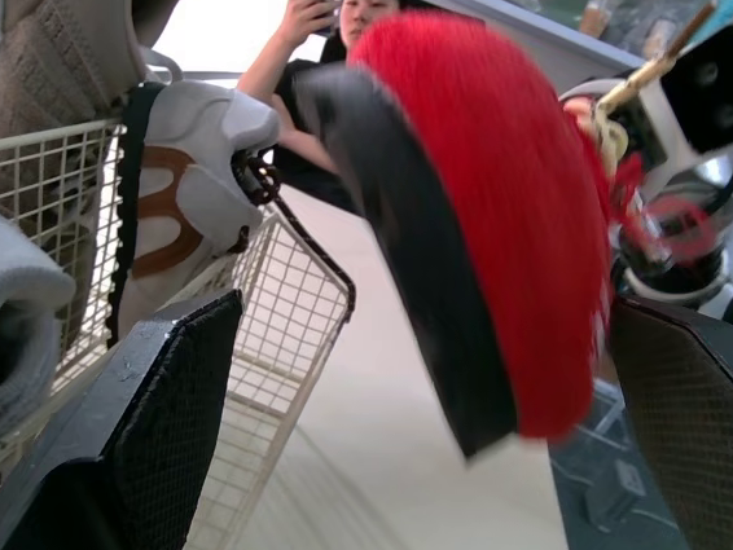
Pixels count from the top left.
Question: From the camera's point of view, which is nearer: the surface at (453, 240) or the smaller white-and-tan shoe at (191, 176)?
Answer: The surface at (453, 240).

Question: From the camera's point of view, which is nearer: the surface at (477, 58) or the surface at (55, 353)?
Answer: The surface at (477, 58).

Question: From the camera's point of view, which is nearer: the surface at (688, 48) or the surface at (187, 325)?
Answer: The surface at (187, 325).

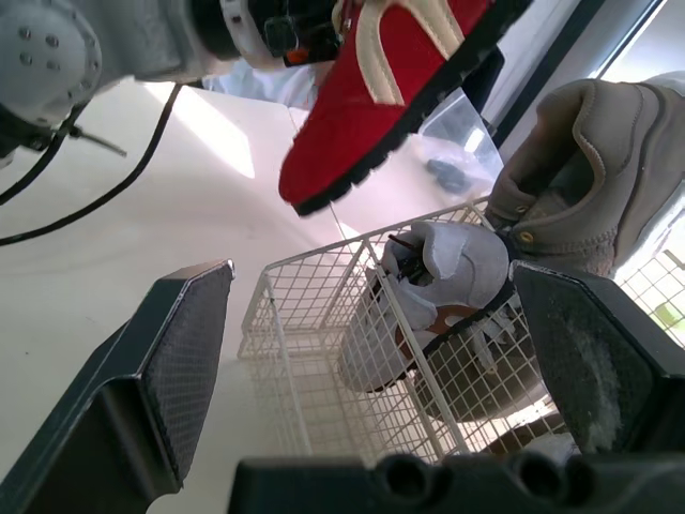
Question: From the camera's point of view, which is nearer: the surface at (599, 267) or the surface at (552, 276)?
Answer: The surface at (552, 276).

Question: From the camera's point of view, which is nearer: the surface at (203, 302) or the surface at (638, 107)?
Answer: The surface at (203, 302).

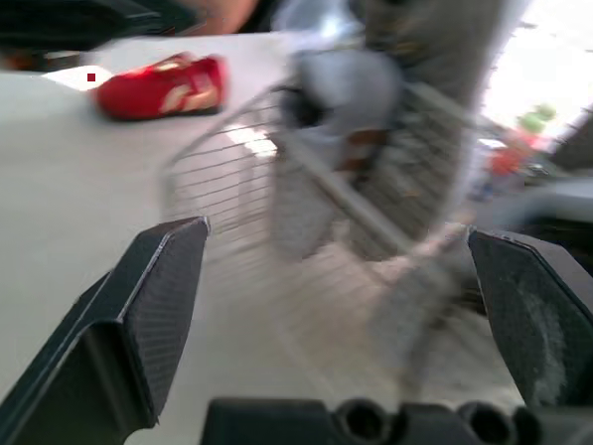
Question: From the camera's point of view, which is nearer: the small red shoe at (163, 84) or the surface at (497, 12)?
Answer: The surface at (497, 12).

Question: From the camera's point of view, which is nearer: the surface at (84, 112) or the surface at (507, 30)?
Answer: The surface at (507, 30).

